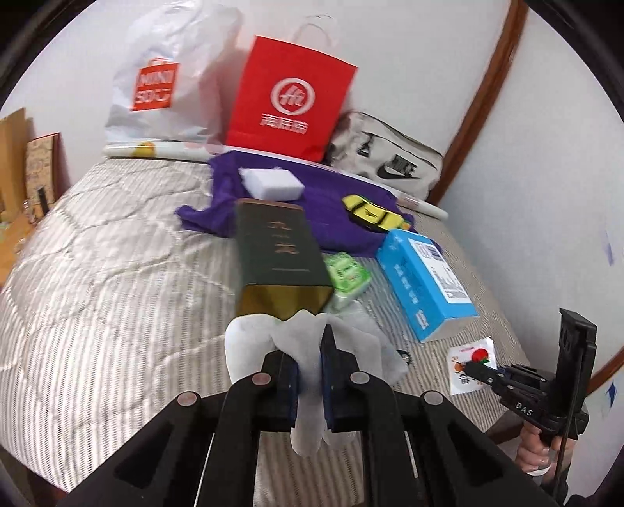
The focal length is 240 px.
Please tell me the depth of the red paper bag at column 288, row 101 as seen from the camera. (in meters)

0.406 m

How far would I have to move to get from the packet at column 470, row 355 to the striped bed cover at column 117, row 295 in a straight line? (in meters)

0.384 m

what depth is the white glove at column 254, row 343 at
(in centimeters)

10.1 cm

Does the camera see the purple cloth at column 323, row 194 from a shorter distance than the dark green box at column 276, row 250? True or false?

False

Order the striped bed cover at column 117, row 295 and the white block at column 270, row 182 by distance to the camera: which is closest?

The striped bed cover

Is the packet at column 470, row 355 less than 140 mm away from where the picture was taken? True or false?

False

